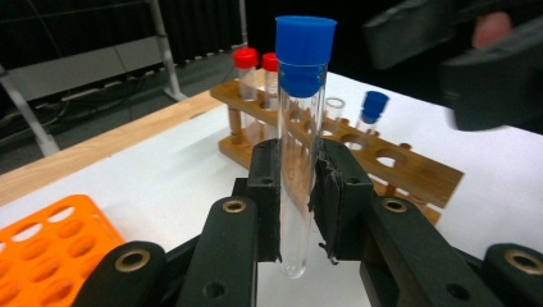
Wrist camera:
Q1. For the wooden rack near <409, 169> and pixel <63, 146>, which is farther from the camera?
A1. pixel <63, 146>

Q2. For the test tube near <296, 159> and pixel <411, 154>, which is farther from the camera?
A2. pixel <411, 154>

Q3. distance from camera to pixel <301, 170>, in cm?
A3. 8.1 cm

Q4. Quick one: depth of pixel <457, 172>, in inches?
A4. 7.5 in

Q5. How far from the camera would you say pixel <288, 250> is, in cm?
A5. 9.6 cm

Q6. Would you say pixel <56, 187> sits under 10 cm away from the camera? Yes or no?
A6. no

